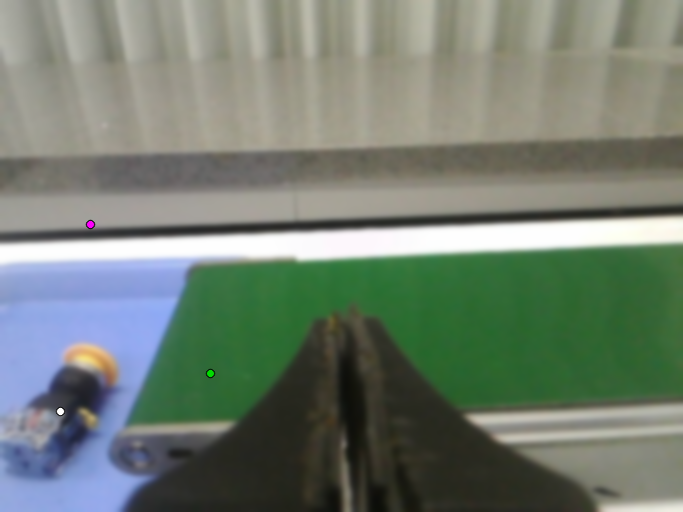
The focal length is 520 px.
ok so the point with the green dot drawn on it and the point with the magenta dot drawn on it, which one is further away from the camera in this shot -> the point with the magenta dot drawn on it
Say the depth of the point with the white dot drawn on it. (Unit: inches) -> 12.1 inches
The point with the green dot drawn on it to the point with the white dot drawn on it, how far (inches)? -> 4.1 inches
